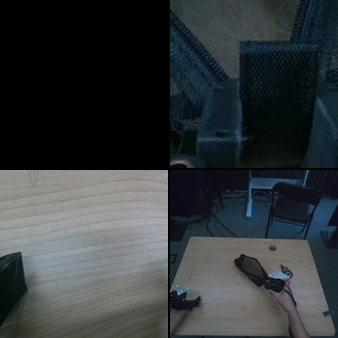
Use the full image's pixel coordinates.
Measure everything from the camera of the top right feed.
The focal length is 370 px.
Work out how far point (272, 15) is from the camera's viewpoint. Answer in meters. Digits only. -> 0.225
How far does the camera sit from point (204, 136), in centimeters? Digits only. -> 7.4
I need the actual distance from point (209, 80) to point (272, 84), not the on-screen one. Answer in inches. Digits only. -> 0.8
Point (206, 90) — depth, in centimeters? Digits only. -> 9.9
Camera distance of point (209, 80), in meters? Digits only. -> 0.100
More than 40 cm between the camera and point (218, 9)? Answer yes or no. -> no
